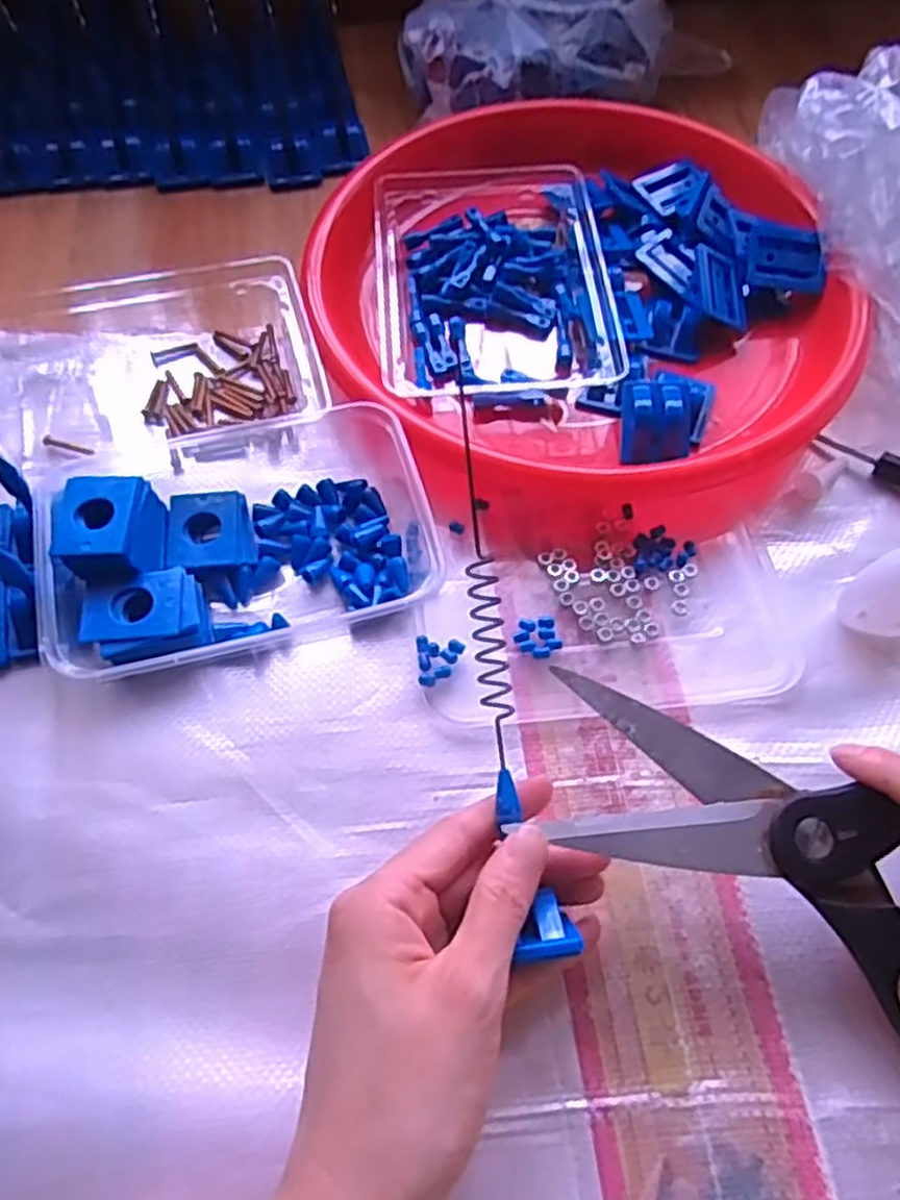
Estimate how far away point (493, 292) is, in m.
0.44
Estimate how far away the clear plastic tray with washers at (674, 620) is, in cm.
37.1
